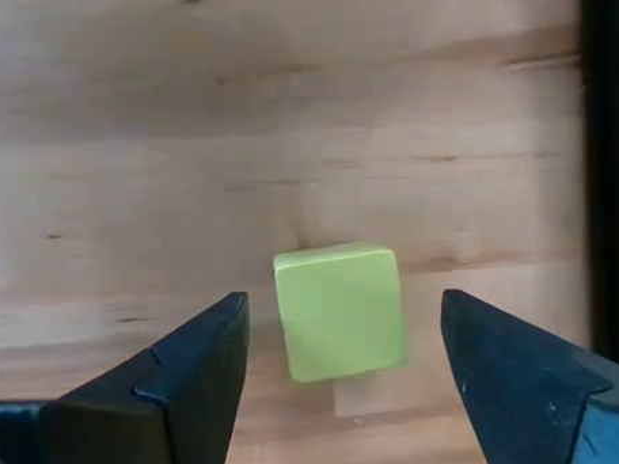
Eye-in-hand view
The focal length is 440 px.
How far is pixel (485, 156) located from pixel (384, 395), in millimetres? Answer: roughly 90 millimetres
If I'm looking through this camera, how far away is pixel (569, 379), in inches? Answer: I'd estimate 2.5 inches.
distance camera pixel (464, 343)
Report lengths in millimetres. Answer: Roughly 92 millimetres from the viewpoint.
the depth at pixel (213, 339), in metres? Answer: Its depth is about 0.077 metres.
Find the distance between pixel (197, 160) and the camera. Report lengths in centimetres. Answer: It's about 14.2 centimetres away.
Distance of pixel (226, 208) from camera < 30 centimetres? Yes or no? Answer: yes
